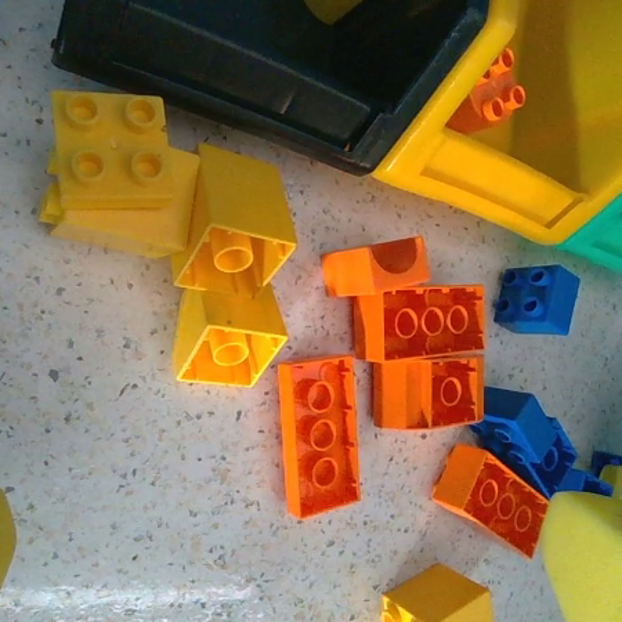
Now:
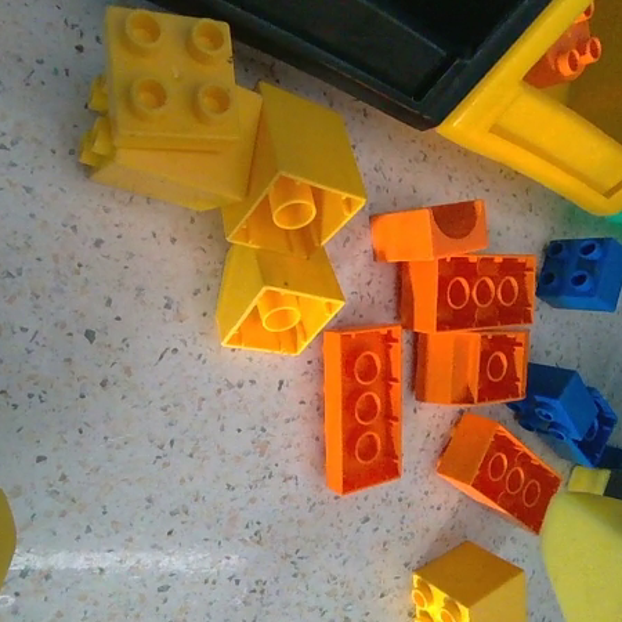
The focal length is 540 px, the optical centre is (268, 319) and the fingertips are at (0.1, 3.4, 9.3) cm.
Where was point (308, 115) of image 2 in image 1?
[243, 171]
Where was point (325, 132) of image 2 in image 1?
[259, 184]
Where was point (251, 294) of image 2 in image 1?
[198, 332]
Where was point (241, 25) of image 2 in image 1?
[179, 96]
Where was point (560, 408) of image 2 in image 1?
[517, 429]
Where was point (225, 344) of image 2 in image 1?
[181, 379]
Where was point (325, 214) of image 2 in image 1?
[265, 258]
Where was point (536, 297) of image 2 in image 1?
[494, 324]
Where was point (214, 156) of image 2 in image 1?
[155, 212]
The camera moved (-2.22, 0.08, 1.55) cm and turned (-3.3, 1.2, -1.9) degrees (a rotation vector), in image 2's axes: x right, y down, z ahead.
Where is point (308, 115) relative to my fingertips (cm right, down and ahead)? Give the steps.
Same point in image 1: (243, 171)
Lens distortion: small
With the camera's turn undone = (243, 171) rotated by (3.3, -1.2, 1.9) degrees = (237, 136)
Shift in x = 237 - 308 = -71 px
Pixels from centre = 237 - 268 = -31 px
Depth = (focal length · move right - pixels from centre · move ahead) / shift = (540 · (-2.22) - (-31) · 1.55) / (-71) = (-1198.8 - (-48.05)) / (-71) = -1150.75 / (-71) = 16.2 cm
Right of the camera = (x - centre x) · depth / focal length = (308 - 268) · 16.2 / 540 = 1.2 cm
Down from the camera = (y - centre y) · depth / focal length = (115 - 319) · 16.2 / 540 = -6.1 cm
Offset = (right, down, depth) - fingertips = (1.2, -6.1, 16.2) - (0.1, 3.4, 9.3) = (1.1, -9.5, 6.9) cm
Would the fingertips close on that exact spot? no
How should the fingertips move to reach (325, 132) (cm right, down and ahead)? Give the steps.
Same point in image 1: (259, 184)
Lens distortion: small
With the camera's turn undone = (259, 184) rotated by (3.3, -1.2, 1.9) degrees = (253, 150)
Shift in x = 253 - 325 = -72 px
Pixels from centre = 253 - 268 = -15 px
Depth = (focal length · move right - pixels from centre · move ahead) / shift = (540 · (-2.22) - (-15) · 1.55) / (-72) = (-1198.8 - (-23.25)) / (-72) = -1175.55 / (-72) = 16.3 cm
Right of the camera = (x - centre x) · depth / focal length = (325 - 268) · 16.3 / 540 = 1.7 cm
Down from the camera = (y - centre y) · depth / focal length = (132 - 319) · 16.3 / 540 = -5.6 cm
Offset = (right, down, depth) - fingertips = (1.7, -5.6, 16.3) - (0.1, 3.4, 9.3) = (1.6, -9.0, 7.0) cm
Would the fingertips close on that exact spot? no
